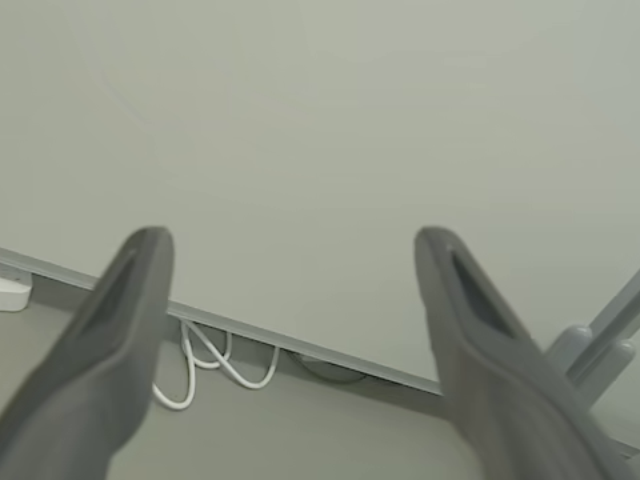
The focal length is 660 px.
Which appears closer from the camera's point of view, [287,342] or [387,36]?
[387,36]

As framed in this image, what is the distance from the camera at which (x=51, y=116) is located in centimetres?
64.2

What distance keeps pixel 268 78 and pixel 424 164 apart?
0.195 metres

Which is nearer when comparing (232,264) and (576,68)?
(576,68)

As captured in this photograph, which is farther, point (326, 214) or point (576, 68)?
point (326, 214)

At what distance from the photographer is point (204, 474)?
722 millimetres

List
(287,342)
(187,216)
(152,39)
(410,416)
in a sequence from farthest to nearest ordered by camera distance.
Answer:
(410,416) > (287,342) > (187,216) > (152,39)

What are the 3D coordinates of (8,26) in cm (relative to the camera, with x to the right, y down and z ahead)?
(-28.8, -19.9, 58.9)

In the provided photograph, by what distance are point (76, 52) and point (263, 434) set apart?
0.486m

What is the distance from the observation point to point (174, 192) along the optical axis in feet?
2.305

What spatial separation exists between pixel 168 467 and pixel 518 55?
563mm

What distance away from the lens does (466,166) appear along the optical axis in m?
0.710

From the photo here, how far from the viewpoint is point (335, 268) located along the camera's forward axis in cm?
77.7

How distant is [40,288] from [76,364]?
2.643 ft

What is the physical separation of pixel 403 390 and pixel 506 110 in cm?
48.1

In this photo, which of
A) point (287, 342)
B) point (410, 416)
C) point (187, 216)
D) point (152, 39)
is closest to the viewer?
point (152, 39)

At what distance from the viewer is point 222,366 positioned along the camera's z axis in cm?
85.2

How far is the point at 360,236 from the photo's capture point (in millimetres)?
754

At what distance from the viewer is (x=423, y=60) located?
0.638 m

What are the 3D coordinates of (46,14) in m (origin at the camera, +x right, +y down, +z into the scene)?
(-0.252, -0.209, 0.585)

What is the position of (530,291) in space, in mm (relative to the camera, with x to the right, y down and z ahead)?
(264, 63, 821)

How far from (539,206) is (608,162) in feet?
0.291

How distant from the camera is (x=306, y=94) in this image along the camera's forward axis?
0.649m
